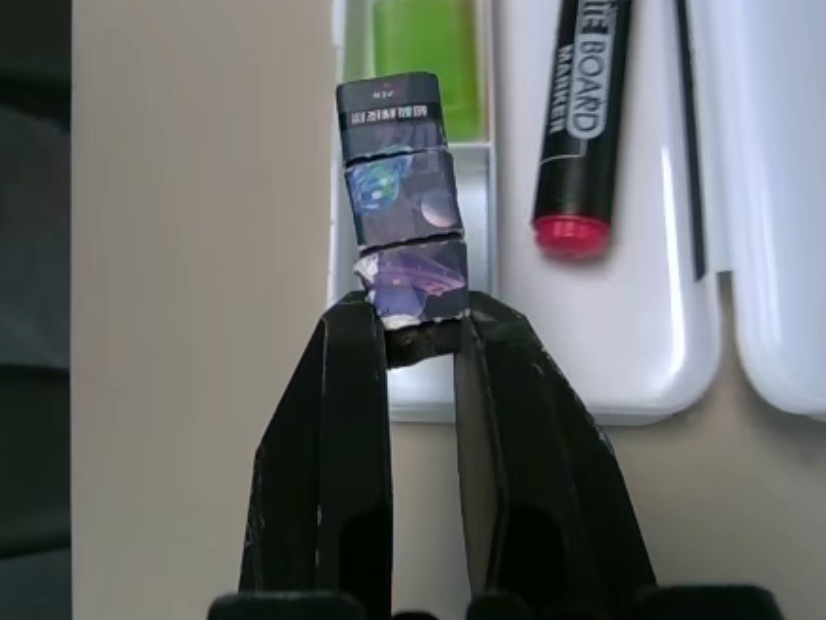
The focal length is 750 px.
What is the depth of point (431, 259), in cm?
11.6
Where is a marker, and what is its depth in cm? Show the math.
Position in the image: (577, 180)
Endpoints: (558, 35), (626, 42)
Apparent size = √((626 - 558)² + (42 - 35)²) = 68 px
Actual size ≈ 1.5 cm
Depth = focal length × actual size / apparent size = 750 × 1.5 / 68 = 16.5 cm
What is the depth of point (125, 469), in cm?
17.9
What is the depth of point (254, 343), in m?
0.18
